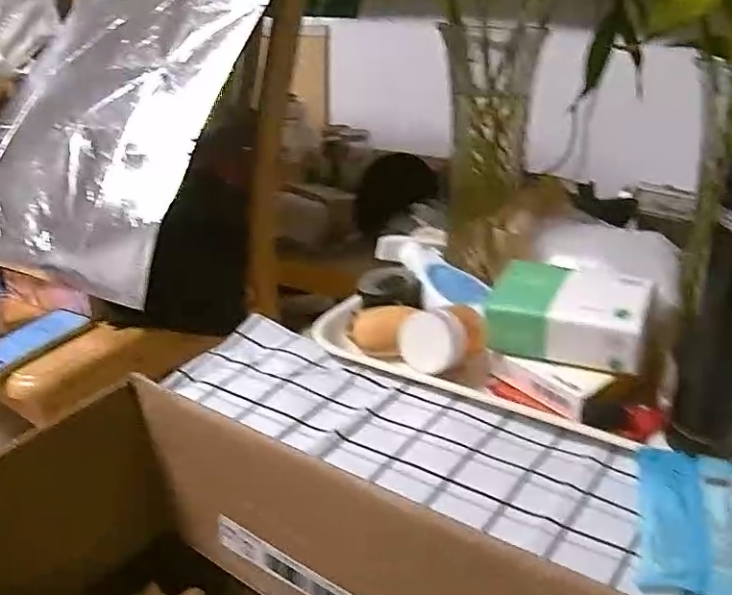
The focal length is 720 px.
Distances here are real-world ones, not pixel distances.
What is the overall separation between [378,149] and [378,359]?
72.4 centimetres

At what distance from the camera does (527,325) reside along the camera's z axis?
1.876 feet

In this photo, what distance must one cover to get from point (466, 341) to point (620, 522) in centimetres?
20.9

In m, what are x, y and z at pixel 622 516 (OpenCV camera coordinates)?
(0.176, 0.147, 0.456)

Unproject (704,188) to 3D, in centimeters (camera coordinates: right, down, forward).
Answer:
(29.6, -10.8, 59.2)

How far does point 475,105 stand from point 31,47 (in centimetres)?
75.4

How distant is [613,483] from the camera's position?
489 millimetres

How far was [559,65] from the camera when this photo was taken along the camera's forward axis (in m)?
1.19

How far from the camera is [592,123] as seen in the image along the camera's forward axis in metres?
1.18

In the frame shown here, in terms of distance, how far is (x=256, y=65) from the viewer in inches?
34.46

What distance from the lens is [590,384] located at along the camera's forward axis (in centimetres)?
55.0

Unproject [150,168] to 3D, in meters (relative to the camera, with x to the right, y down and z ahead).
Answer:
(-0.244, -0.152, 0.788)

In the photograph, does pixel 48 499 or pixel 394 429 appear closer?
pixel 48 499

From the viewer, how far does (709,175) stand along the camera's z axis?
577mm

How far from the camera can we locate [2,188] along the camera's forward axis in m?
0.89

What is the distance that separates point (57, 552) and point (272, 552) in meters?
0.10

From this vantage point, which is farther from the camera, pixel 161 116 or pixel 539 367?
pixel 161 116

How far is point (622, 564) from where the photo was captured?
415mm

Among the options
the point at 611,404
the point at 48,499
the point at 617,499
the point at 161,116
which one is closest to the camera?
the point at 48,499

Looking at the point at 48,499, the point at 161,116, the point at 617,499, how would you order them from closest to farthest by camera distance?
1. the point at 48,499
2. the point at 617,499
3. the point at 161,116

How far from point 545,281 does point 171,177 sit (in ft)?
1.38

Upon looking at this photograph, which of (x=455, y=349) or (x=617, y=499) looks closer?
(x=617, y=499)

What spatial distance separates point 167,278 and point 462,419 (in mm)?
403
